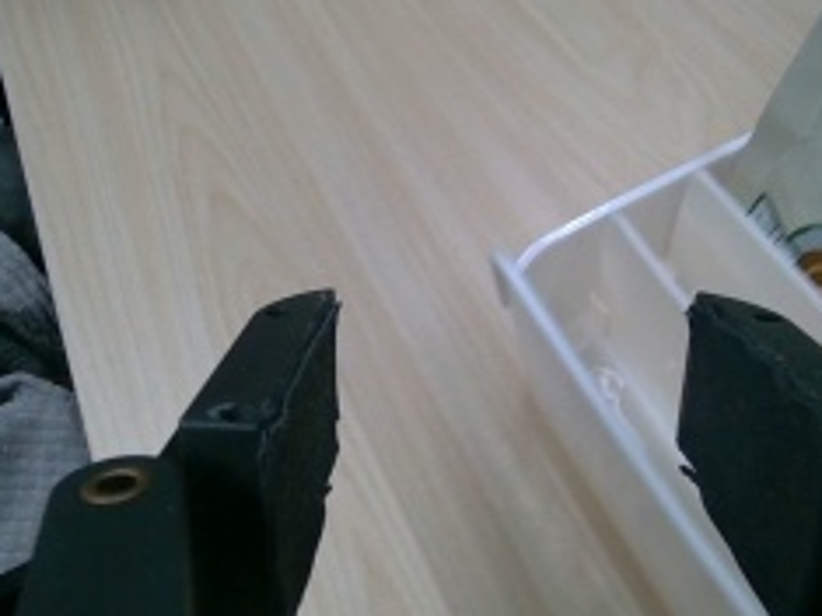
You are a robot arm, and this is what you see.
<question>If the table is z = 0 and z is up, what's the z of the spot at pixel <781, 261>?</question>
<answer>Its height is 2.0 inches.</answer>
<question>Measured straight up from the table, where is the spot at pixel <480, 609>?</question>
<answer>It's 0.0 inches up.</answer>
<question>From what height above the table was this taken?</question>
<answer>The camera is at 8.7 inches.</answer>
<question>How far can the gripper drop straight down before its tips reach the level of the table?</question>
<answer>The drop is 4.8 inches.</answer>
